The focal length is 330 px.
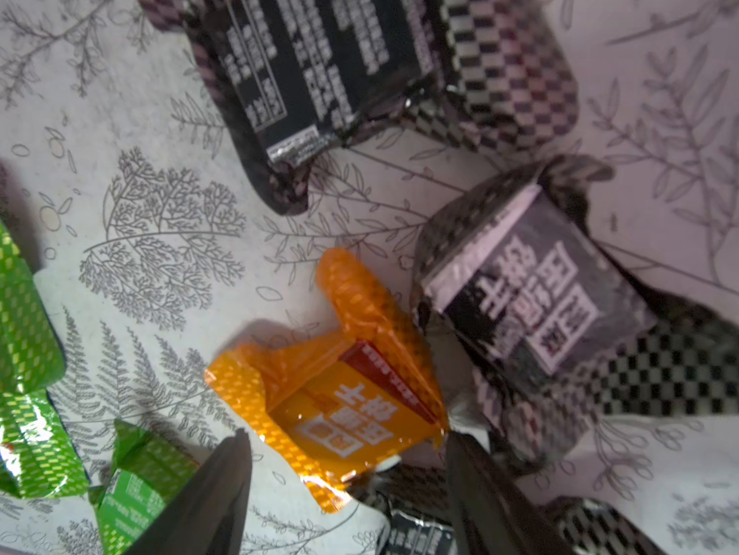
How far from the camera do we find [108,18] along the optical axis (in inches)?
3.45

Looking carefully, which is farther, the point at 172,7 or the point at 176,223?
the point at 176,223

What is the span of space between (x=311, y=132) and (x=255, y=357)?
0.071 m

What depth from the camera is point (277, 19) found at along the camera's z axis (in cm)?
6.5

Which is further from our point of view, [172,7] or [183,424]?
[183,424]

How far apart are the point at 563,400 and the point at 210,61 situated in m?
0.113

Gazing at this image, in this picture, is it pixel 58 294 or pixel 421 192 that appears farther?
pixel 58 294

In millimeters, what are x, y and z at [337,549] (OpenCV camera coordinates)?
(-15, 109, 144)

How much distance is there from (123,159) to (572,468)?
17.0cm

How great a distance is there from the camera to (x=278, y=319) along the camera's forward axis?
111mm

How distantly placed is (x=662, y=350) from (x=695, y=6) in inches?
2.69

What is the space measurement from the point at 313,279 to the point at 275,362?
29 mm

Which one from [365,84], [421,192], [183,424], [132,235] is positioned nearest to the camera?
[365,84]

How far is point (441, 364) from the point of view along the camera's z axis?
0.345ft

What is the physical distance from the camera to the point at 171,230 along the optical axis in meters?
0.107

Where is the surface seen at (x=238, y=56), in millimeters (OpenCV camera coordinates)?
(-28, -44, 68)

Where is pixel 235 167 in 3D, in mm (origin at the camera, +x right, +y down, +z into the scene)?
(-41, -31, 96)

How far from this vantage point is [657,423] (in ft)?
0.332

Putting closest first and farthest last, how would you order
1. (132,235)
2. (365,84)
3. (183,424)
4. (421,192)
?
(365,84) → (421,192) → (132,235) → (183,424)

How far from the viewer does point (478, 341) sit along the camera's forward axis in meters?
0.076

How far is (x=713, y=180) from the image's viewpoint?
0.080 meters

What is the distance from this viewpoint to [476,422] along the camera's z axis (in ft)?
0.356

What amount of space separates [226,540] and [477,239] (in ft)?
0.288
